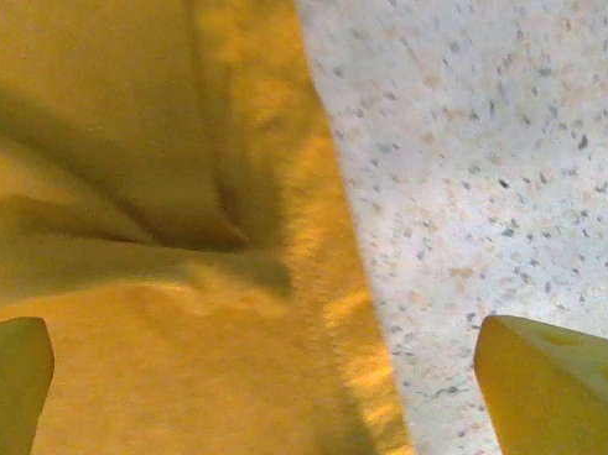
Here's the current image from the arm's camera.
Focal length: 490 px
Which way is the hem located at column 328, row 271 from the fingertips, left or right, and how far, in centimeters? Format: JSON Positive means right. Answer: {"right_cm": 2.1}
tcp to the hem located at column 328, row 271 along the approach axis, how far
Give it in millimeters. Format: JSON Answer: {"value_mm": 50}
